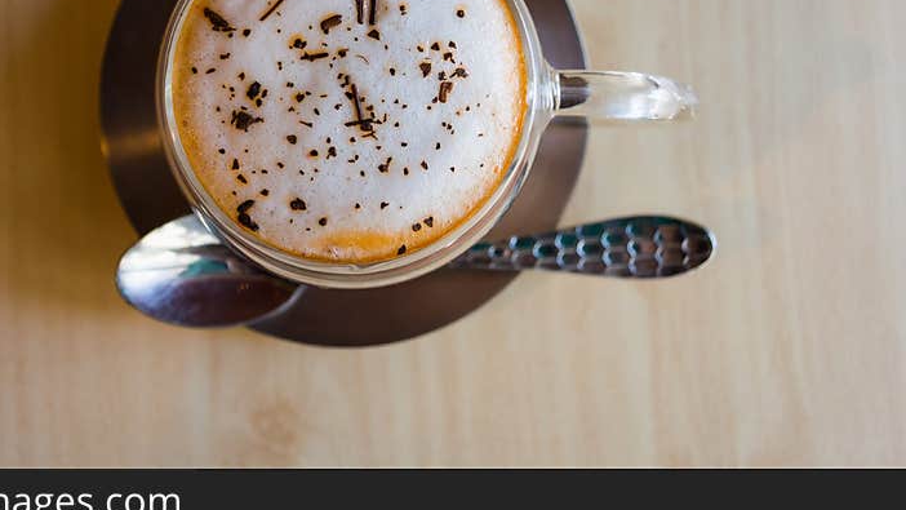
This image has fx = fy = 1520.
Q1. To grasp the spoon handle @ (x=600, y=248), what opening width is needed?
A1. roughly 1.3 centimeters

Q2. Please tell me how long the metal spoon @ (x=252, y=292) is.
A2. roughly 14.4 centimeters

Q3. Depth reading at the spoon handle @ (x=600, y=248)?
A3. roughly 37.2 centimeters

